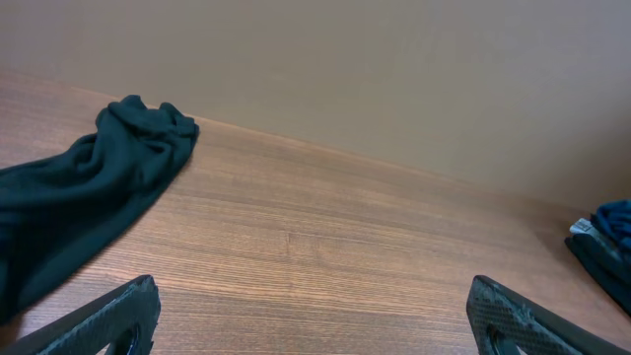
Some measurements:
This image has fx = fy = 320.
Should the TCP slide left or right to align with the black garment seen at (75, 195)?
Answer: left
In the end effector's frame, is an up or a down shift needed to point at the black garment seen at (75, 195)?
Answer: down
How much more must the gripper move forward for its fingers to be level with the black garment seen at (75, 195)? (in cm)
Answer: roughly 16.9cm
